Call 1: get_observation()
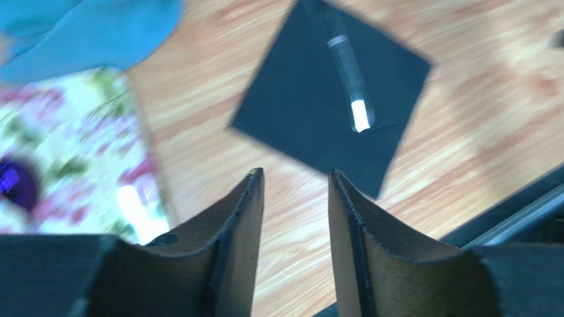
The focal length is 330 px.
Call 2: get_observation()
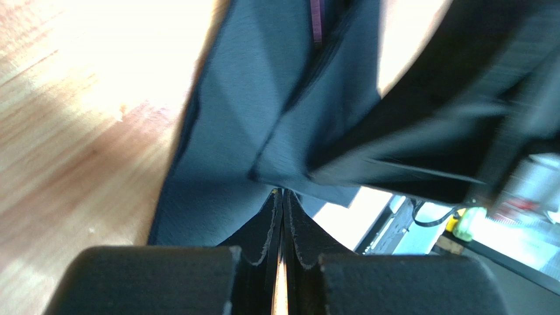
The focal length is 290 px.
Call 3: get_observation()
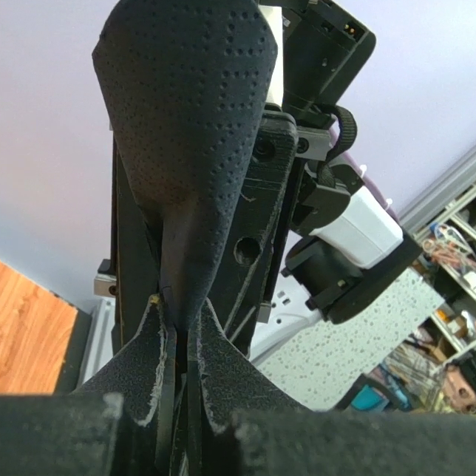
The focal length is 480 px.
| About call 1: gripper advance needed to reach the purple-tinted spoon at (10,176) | 9.3 cm |
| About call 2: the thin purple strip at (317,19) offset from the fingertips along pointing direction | 4.9 cm |
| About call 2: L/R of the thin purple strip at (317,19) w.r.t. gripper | right |
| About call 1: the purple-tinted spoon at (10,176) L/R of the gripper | left |
